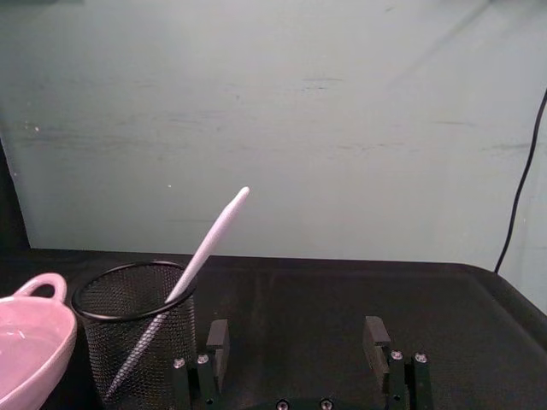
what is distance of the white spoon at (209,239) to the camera 23.9 centimetres
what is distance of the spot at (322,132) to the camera 78.1 centimetres
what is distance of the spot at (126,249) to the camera 91.6 centimetres
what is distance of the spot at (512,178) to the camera 77.6 centimetres
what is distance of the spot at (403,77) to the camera 73.0 centimetres
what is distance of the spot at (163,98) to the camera 78.6 centimetres
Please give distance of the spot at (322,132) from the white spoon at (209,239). 59.7 centimetres
